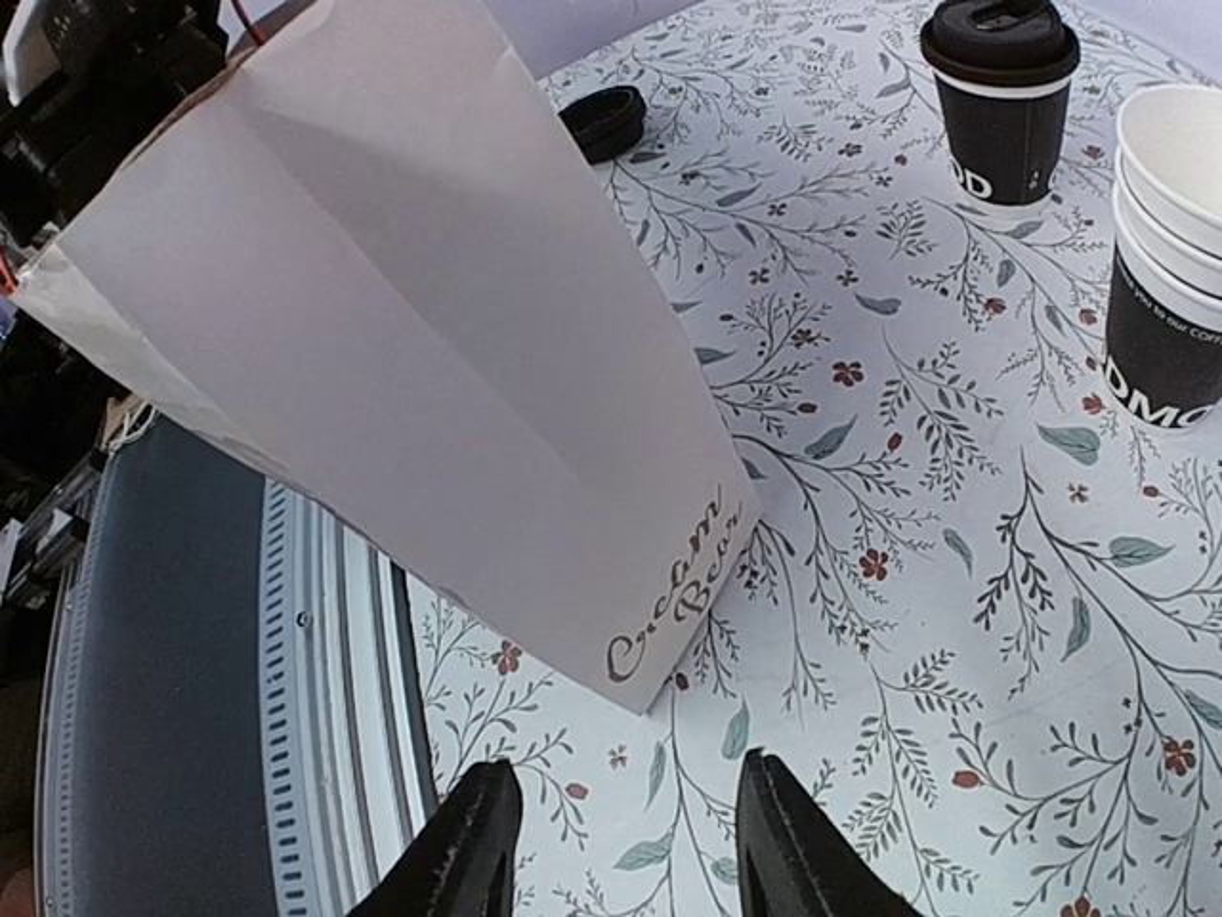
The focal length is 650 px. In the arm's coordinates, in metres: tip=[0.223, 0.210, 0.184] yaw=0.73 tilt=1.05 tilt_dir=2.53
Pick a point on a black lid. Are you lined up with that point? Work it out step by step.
Black lid: at (995, 42)
Going straight down, the gripper lands at: (787, 801)
Offset right in the image ≈ 0.180 m
Offset up in the image ≈ 0.285 m
Image right, in the arm's axes = (cos(yaw), sin(yaw)) = (cos(0.73), sin(0.73)) = (0.745, 0.667)
Image up, in the arm's axes = (-sin(yaw), cos(yaw)) = (-0.667, 0.745)
Move = offset right × image right + offset up × image up = 0.180 × (0.745, 0.667) + 0.285 × (-0.667, 0.745) = (-0.056, 0.332) m
Goal = tip + move = (0.223, 0.210) + (-0.056, 0.332) = (0.167, 0.542) m
Length of the move = √((-0.056)² + 0.332²) = 0.337 m
Lined up (within 0.02 m)? 0.337 ≥ 0.02, so no
